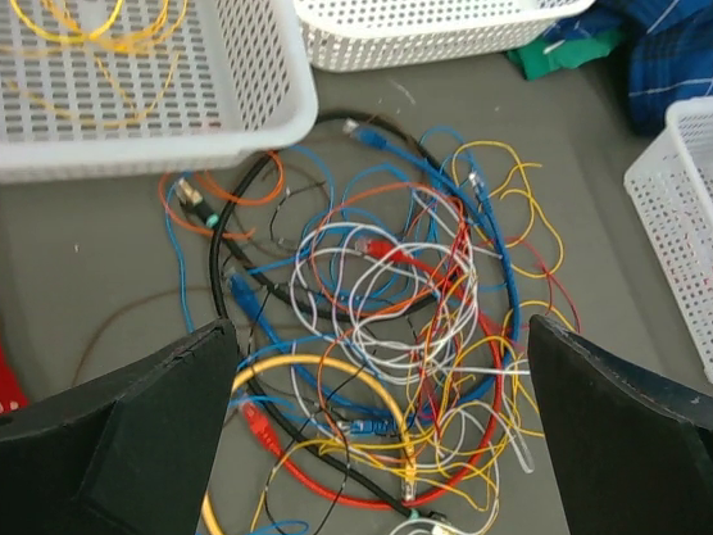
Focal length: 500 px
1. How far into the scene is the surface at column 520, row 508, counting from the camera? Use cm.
42.5 cm
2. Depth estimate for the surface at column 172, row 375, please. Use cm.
10.6 cm
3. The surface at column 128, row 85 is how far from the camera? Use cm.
41.3 cm
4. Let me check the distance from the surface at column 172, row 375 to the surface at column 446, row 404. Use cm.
35.2 cm
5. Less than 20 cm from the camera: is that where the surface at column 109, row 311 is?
no
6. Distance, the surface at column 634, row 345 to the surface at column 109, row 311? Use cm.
50.7 cm
